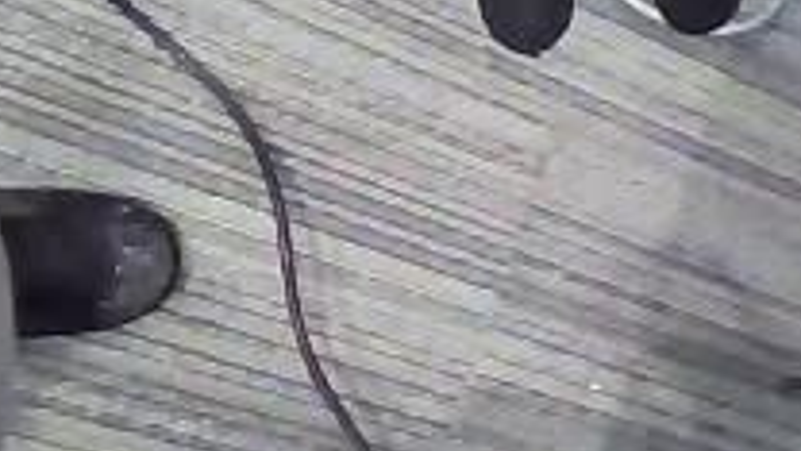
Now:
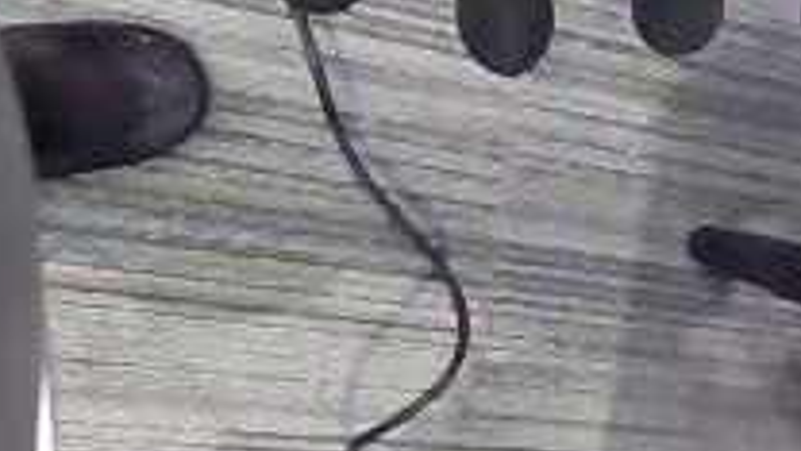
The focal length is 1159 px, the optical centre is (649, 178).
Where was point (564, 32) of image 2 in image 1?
[543, 260]
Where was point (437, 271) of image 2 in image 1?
out of view
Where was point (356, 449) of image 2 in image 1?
out of view
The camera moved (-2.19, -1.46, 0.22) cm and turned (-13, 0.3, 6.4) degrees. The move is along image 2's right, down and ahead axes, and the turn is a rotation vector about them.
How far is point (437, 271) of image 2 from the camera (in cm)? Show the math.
In image 1: out of view, so can't triangulate
Depth ≈ 63.9 cm
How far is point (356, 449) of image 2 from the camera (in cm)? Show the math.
In image 1: out of view, so can't triangulate
Depth ≈ 63.4 cm
